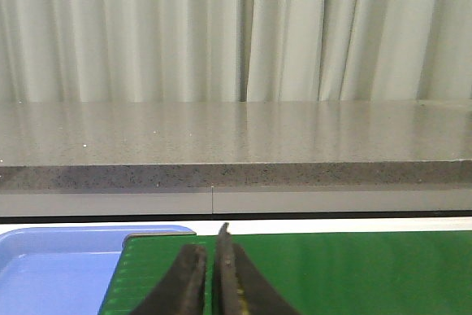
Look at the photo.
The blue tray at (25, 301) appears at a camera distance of 43.9 centimeters.
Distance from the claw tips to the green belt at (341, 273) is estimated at 28.3 centimeters.
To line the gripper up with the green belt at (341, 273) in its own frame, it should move 12.1 centimeters right and 13.7 centimeters down.
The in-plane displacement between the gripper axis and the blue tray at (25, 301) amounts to 19.9 centimeters left and 20.7 centimeters down.
